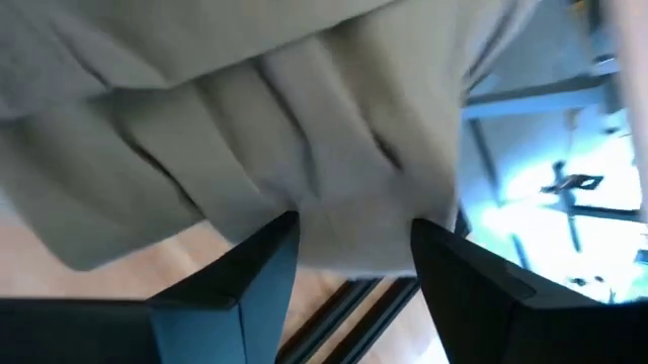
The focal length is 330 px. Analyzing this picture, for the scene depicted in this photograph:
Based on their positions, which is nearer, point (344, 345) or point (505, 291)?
point (505, 291)

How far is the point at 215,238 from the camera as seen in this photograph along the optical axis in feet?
0.988

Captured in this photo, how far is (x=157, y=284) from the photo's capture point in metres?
0.282

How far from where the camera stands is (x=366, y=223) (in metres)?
0.111

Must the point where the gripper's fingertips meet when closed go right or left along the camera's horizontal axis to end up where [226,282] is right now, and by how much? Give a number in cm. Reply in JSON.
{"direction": "left", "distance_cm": 2.9}

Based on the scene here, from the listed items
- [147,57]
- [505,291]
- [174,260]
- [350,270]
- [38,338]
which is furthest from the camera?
[174,260]

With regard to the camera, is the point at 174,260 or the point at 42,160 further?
the point at 174,260

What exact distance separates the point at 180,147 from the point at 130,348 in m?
0.070

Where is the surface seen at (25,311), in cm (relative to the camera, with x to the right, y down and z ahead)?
(-3.1, 1.3, 3.3)

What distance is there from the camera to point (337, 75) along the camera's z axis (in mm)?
92

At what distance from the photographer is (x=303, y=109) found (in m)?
0.094

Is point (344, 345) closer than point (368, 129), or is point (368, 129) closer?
point (368, 129)

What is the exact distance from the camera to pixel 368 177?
102mm

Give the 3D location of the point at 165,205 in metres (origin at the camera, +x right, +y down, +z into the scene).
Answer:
(-0.049, 0.007, 0.101)

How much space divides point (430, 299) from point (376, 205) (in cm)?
3.3

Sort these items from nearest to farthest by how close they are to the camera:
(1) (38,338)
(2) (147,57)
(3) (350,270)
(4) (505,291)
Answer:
(1) (38,338)
(4) (505,291)
(2) (147,57)
(3) (350,270)

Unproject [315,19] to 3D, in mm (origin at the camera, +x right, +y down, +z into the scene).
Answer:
(-2, -42, 84)

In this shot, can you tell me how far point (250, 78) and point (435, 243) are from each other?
7.0 centimetres

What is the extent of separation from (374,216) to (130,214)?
0.254 ft

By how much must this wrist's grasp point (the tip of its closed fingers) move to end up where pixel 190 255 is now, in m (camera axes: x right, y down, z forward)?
(-0.130, 0.047, 0.185)

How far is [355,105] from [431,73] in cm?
2.6

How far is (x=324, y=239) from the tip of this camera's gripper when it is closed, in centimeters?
1.2

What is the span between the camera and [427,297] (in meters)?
0.094

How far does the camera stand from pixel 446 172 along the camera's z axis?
0.320ft

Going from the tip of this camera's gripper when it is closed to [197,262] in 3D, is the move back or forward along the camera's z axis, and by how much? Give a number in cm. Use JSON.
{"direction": "forward", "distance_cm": 18.9}

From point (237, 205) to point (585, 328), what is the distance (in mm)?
87

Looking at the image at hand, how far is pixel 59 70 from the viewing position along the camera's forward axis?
0.083 metres
